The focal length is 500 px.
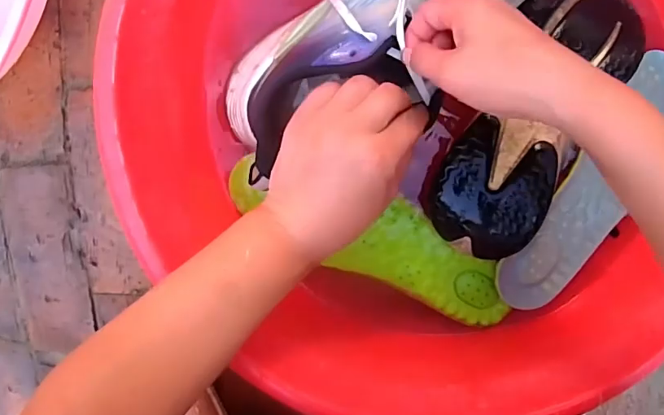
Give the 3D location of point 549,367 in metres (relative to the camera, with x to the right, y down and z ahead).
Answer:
(0.175, 0.129, 0.362)

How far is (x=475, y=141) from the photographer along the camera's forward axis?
1.222ft

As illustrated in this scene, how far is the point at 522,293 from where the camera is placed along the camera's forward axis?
1.373 feet

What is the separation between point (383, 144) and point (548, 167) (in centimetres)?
16.3

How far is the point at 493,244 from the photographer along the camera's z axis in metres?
0.38

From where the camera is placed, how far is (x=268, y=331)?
0.37m

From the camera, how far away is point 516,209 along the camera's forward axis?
373 mm

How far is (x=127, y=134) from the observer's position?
31.7cm

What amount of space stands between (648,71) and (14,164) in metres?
0.69

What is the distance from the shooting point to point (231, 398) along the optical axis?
1.824ft

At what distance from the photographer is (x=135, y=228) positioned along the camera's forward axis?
32.7cm

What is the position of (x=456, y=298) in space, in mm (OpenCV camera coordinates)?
(110, 81, 429)

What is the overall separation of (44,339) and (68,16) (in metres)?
0.40

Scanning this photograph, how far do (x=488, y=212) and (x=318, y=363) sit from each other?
176mm

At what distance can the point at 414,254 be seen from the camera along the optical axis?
0.42 m

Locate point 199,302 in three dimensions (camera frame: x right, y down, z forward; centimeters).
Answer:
(-7.8, 5.5, 28.2)
